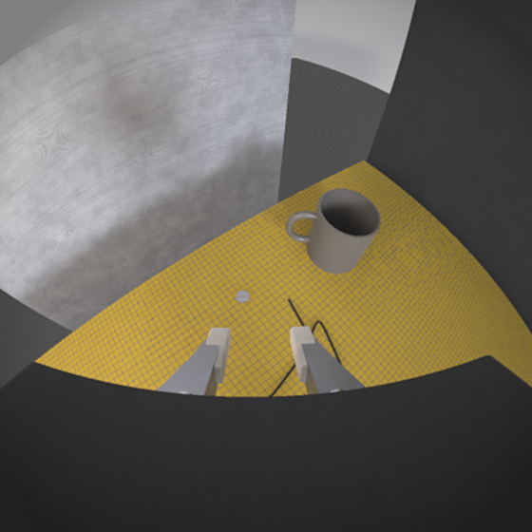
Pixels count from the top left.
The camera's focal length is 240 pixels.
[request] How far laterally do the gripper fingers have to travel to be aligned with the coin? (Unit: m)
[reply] left 0.023 m
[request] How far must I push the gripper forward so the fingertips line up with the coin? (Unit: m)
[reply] roughly 0.203 m
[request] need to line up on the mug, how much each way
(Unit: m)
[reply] right 0.132 m, up 0.049 m
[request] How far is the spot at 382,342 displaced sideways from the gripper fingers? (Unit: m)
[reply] right 0.166 m
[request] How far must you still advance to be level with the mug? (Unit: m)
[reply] roughly 0.258 m
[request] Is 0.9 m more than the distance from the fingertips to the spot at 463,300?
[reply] yes
